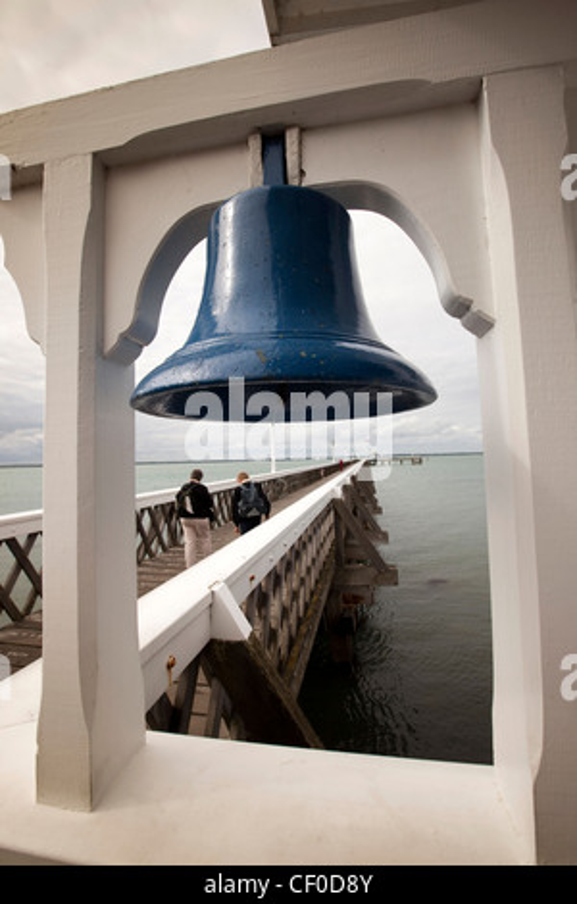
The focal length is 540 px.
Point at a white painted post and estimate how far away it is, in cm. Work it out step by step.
Position in the image: (83, 512)
Endpoints: (77, 160), (89, 806)
Size in the image = sqrt((89 - 77)**2 + (806 - 160)**2) = 646 px
Actual size ~ 97.7 cm
Depth = focal length * actual size / size in the image = 540 * 97.7 / 646 = 81.7 cm
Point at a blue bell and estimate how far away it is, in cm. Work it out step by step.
Position in the image: (281, 312)
Endpoints: (131, 401), (354, 274)
Size in the image = sqrt((354 - 131)**2 + (401 - 274)**2) = 257 px
Actual size ~ 32.2 cm
Depth = focal length * actual size / size in the image = 540 * 32.2 / 257 = 67.7 cm
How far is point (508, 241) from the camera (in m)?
0.692
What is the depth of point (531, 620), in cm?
67.1
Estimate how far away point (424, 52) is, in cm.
72.8
